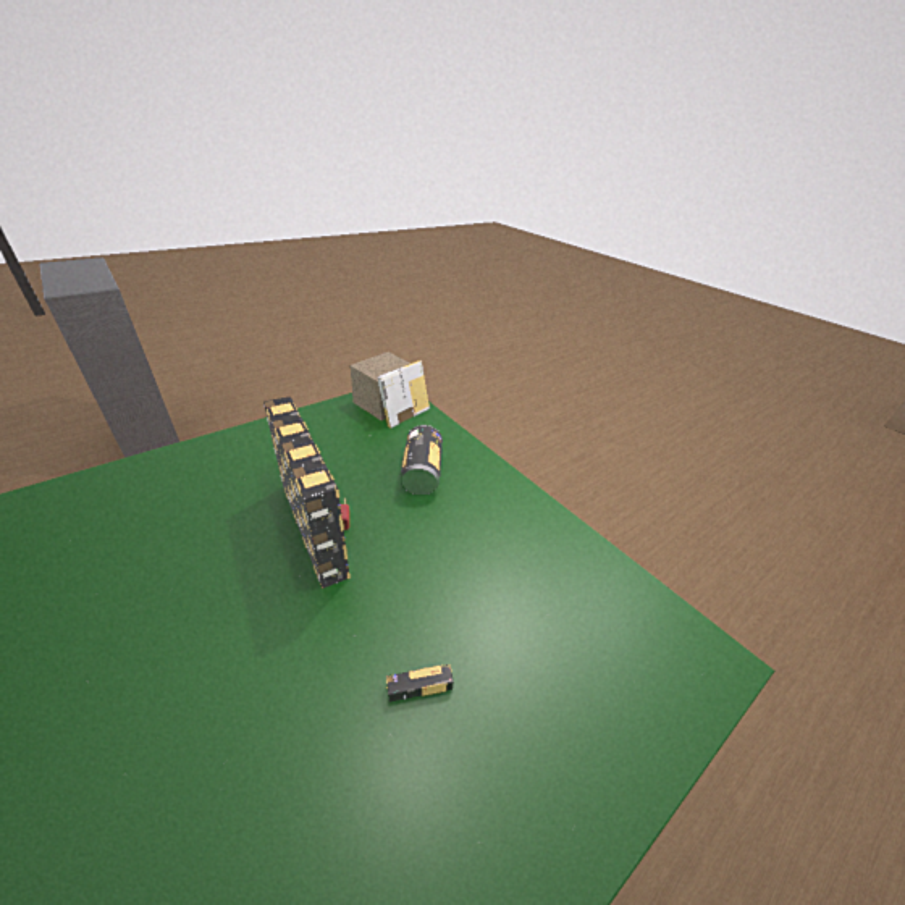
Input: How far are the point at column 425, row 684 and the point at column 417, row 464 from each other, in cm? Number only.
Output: 32.7
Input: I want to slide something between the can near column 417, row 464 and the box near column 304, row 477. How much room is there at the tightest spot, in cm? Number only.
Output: 13.1
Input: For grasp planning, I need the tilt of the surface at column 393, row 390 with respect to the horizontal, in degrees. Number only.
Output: 75
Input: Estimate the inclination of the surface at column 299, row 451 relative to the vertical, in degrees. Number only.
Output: 90
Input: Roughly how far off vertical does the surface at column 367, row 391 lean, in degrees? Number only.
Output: 0
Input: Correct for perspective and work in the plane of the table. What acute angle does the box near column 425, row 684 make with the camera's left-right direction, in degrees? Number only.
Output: 12
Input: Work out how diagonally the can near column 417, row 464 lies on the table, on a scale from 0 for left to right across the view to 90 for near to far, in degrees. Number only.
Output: 89
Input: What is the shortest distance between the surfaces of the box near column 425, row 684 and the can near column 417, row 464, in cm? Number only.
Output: 29.4
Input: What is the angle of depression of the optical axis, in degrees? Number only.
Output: 38
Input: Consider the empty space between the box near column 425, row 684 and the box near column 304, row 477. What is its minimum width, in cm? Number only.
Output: 15.5
